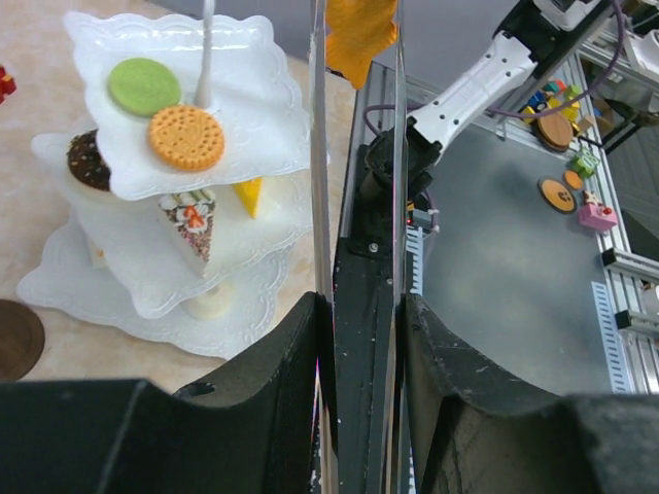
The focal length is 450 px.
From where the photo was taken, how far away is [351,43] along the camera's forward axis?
0.195 meters

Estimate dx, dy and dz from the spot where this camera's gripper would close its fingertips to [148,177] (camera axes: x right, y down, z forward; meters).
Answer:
(-0.125, -0.063, 0.141)

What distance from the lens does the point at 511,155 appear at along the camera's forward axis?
33.39 inches

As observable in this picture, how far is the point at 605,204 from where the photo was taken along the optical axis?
87.5 cm

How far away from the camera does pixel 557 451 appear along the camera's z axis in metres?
0.037

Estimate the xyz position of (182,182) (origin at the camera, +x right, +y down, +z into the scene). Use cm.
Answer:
(-9.5, -4.2, 29.6)

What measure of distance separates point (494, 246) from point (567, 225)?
202mm

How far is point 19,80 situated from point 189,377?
16.88 inches

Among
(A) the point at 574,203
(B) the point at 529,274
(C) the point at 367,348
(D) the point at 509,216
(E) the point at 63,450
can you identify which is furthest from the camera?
(A) the point at 574,203

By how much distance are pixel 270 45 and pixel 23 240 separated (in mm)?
343

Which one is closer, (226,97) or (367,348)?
(226,97)

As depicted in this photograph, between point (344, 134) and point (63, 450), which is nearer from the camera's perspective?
point (63, 450)

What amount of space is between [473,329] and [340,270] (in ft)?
0.700

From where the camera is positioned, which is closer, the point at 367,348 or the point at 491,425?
the point at 491,425

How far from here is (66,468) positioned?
0.031 metres

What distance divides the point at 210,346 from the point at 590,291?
64.1cm

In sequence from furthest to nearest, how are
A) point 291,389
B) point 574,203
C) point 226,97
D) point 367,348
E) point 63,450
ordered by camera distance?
1. point 574,203
2. point 367,348
3. point 226,97
4. point 291,389
5. point 63,450

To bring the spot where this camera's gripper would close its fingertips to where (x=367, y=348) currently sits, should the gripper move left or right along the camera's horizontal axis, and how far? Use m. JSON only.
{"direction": "right", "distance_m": 0.037}

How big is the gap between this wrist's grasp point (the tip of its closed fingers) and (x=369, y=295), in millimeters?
452

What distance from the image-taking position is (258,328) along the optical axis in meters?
0.515

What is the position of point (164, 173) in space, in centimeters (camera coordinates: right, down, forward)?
(-10.6, -4.8, 29.6)

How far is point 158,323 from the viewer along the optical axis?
48.6 cm

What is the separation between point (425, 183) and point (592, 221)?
45.8cm

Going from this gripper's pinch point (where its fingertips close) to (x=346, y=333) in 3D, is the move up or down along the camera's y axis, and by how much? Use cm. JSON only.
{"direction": "down", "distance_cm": 9.0}

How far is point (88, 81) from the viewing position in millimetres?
299

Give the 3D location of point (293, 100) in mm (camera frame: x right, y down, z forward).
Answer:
(-27, -116, 353)

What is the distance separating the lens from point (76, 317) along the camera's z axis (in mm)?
466
